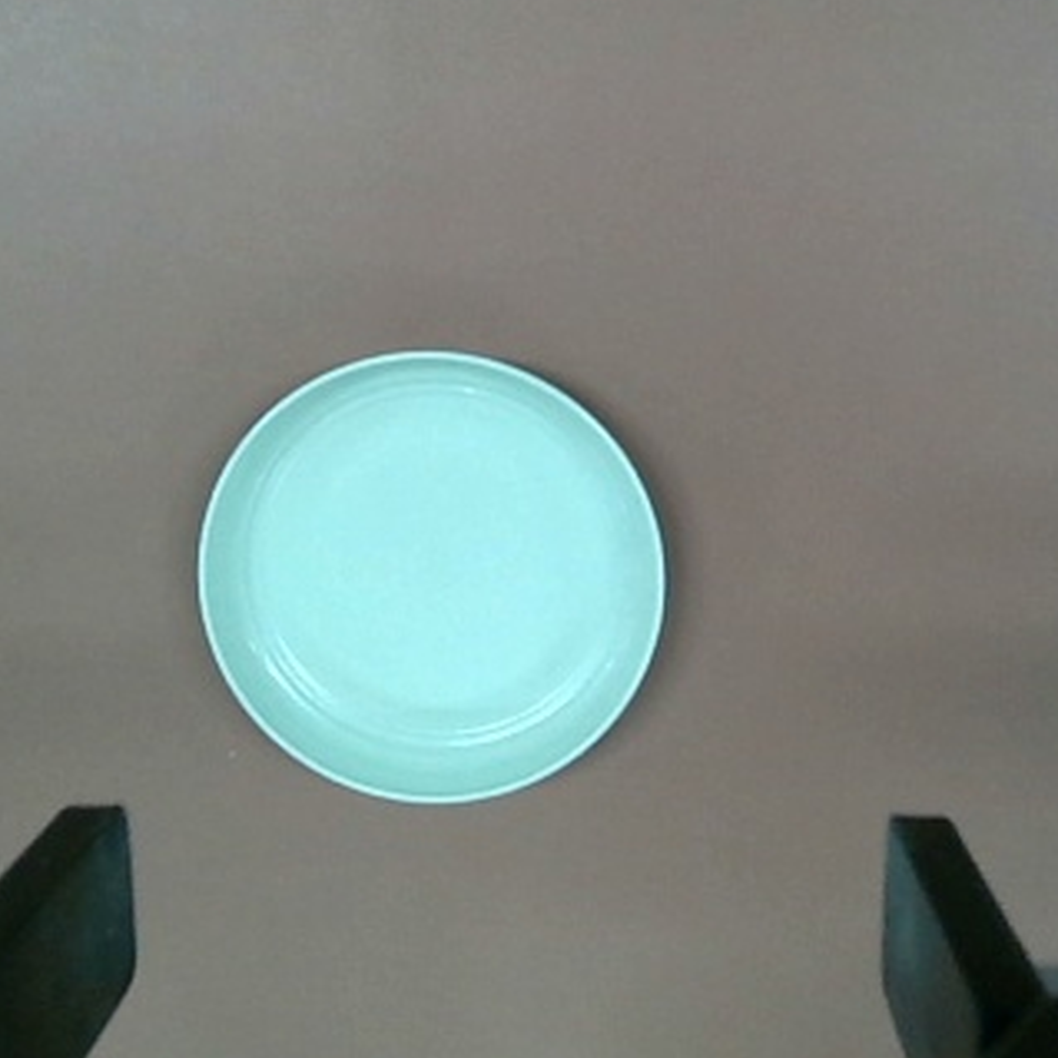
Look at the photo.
[request] Planning a pinch grasp: is the blue plate near <432, 545> narrower than the 0.31m finger gap?
[reply] Yes.
